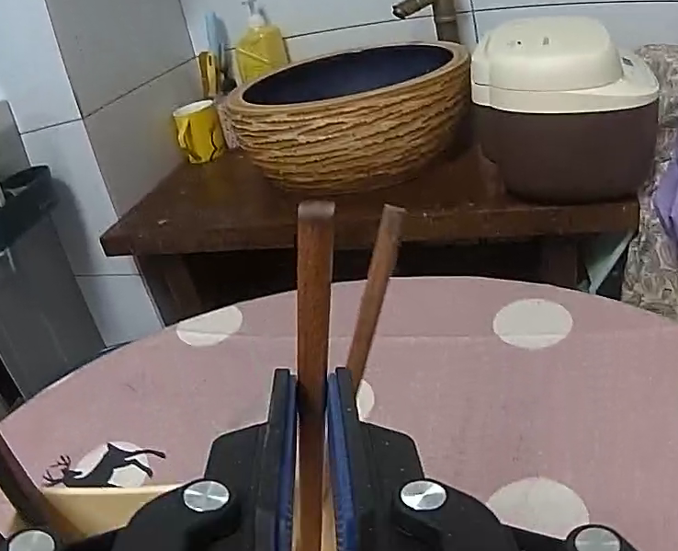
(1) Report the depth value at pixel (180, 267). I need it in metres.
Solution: 0.892
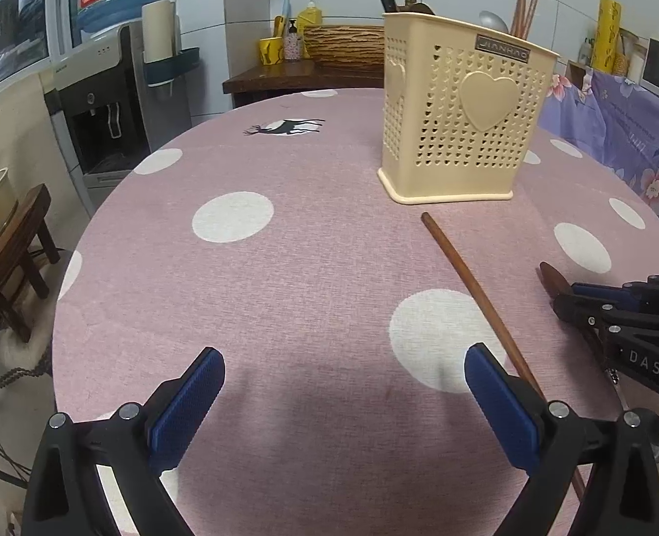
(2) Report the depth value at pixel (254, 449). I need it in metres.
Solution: 0.119
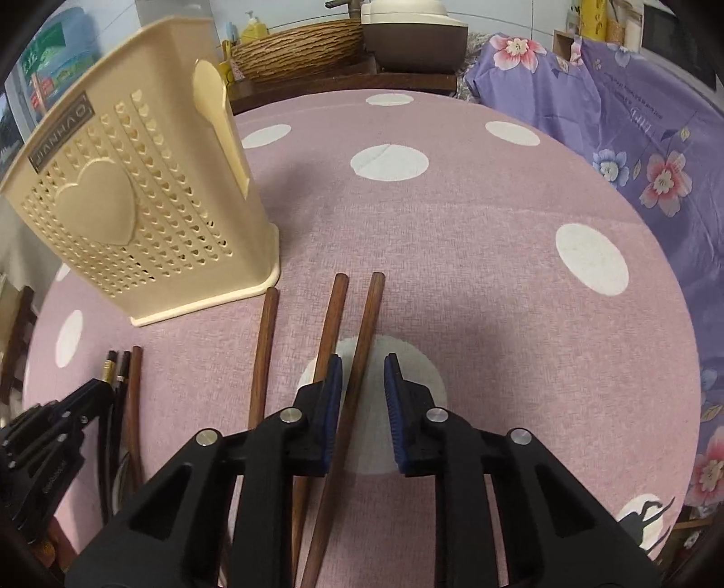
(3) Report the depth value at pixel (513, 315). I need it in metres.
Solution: 0.140
